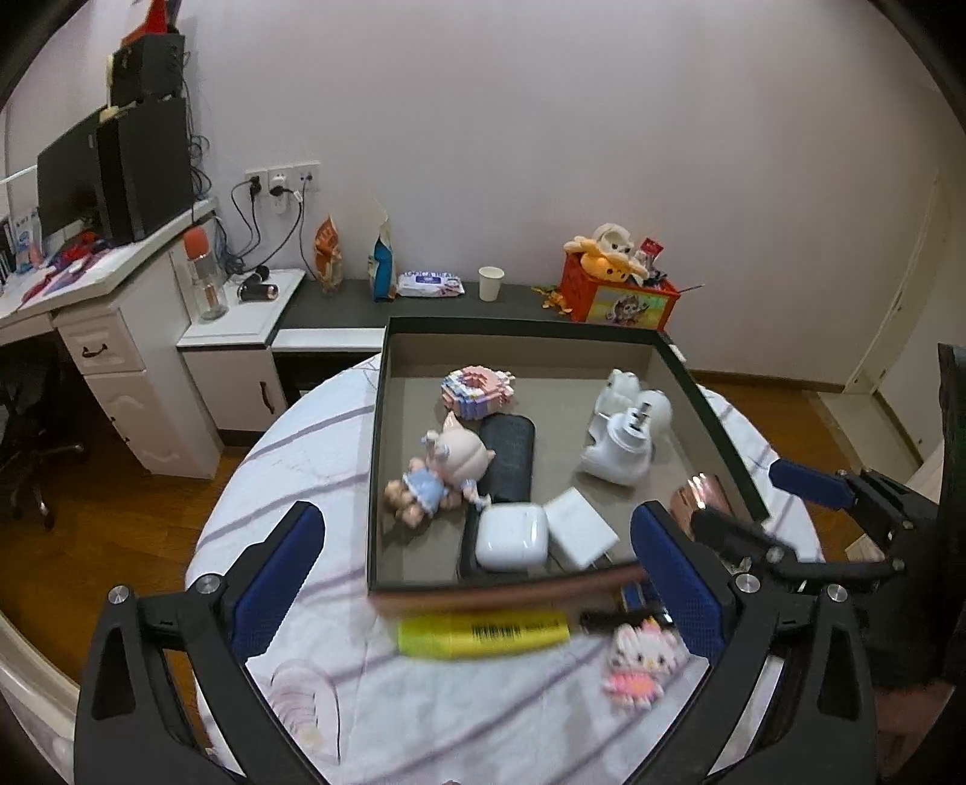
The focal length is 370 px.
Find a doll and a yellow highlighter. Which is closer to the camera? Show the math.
Doll: at (438, 480), depth ≈ 24.3 cm
Yellow highlighter: at (444, 636), depth ≈ 18.2 cm
Comparison: 18.2 < 24.3
Answer: yellow highlighter
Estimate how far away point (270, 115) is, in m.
0.71
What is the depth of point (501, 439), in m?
0.29
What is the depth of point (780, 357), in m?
1.56
